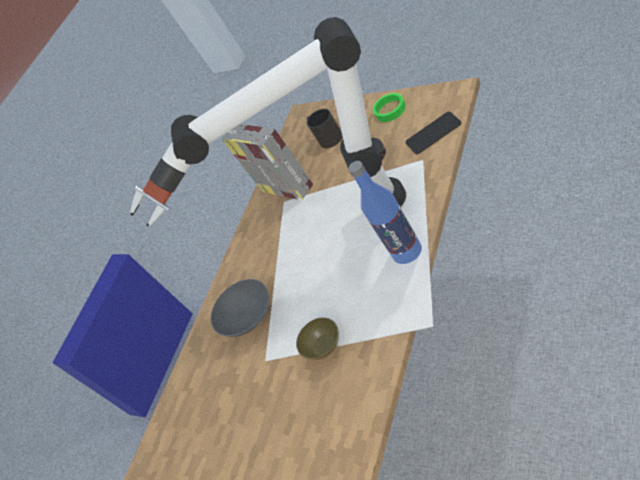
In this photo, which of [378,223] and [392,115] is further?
[392,115]

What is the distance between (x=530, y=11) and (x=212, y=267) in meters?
1.979

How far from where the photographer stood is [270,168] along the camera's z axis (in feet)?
6.098

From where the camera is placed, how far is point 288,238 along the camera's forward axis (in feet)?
6.083

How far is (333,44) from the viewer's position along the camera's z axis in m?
1.398

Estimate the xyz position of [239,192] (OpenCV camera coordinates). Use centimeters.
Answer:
(-41.2, -24.3, 356.4)

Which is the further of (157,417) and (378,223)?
(157,417)

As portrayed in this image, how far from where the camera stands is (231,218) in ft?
11.363

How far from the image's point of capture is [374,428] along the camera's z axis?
139.8 cm

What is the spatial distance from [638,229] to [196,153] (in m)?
1.615

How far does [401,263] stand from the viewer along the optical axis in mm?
1621

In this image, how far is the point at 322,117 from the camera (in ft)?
6.627

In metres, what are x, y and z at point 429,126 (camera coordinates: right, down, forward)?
(0.293, -0.304, 1.862)

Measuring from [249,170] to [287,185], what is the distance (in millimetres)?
132

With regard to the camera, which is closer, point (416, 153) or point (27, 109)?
point (416, 153)

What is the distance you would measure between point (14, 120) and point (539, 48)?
160.65 inches

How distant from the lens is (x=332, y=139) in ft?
6.532
